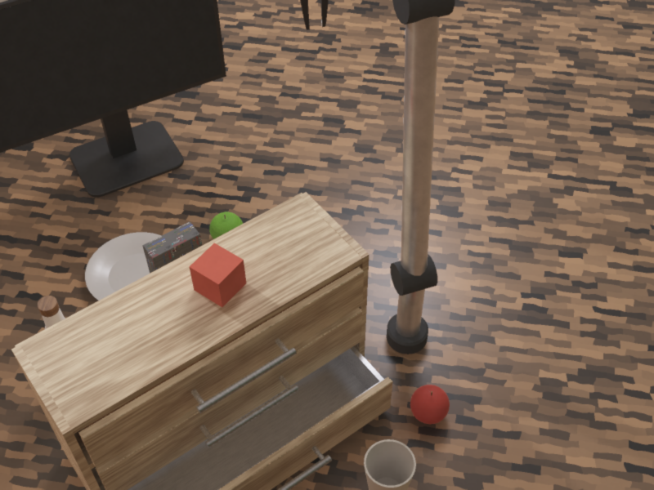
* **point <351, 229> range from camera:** 176 cm.
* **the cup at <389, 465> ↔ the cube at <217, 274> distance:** 44 cm.
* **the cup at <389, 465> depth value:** 138 cm.
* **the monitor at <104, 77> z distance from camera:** 172 cm.
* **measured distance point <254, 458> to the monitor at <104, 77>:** 82 cm.
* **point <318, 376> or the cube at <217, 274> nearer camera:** The cube at <217, 274>.
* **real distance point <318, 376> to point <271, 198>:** 46 cm.
